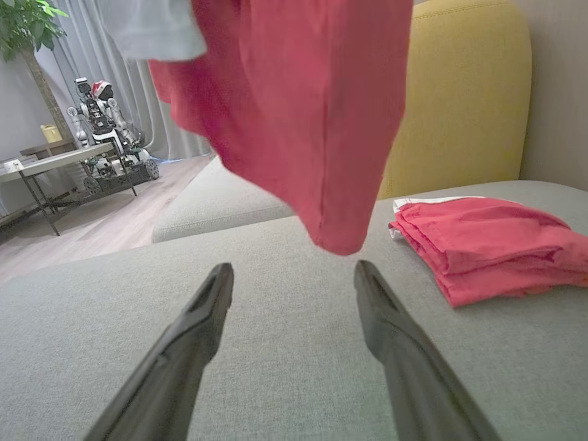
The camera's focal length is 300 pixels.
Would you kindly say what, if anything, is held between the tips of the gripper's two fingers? Nothing
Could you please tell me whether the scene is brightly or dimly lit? Brightly lit
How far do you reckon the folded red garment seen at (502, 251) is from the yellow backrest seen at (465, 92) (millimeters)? 450
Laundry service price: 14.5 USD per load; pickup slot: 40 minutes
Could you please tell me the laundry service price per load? 14.5 USD
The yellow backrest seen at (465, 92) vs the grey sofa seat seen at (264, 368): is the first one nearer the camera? no
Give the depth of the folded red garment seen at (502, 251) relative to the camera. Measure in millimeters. 267
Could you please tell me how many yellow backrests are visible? There is one yellow backrest visible.
